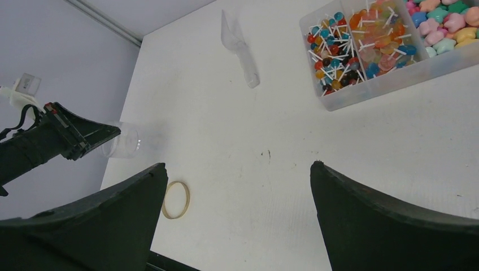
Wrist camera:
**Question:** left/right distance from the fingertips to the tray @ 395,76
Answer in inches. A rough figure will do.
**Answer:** 8in right.

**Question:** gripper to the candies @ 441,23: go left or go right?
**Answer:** Right.

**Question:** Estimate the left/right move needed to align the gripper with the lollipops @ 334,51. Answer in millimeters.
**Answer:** 157mm right.

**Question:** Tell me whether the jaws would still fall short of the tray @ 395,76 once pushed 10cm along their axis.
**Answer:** Yes.

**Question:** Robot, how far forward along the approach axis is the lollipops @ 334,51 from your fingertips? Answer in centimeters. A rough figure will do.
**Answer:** 28cm.

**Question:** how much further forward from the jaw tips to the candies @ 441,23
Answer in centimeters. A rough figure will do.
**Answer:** 25cm.

